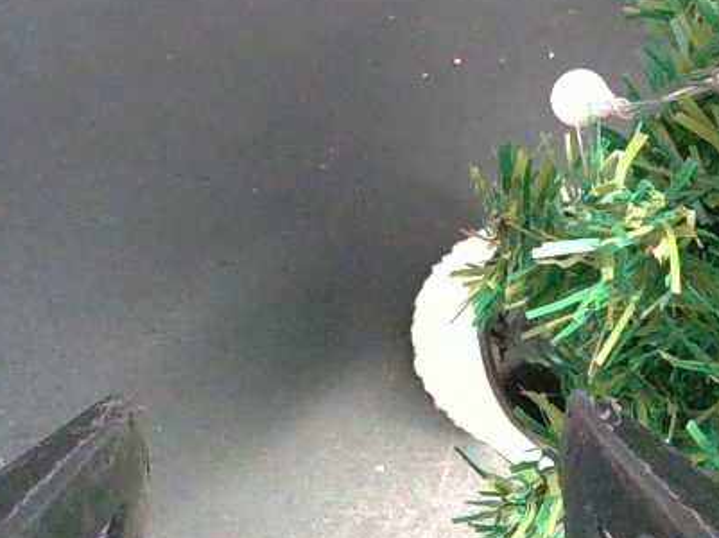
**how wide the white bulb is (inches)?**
0.6 inches

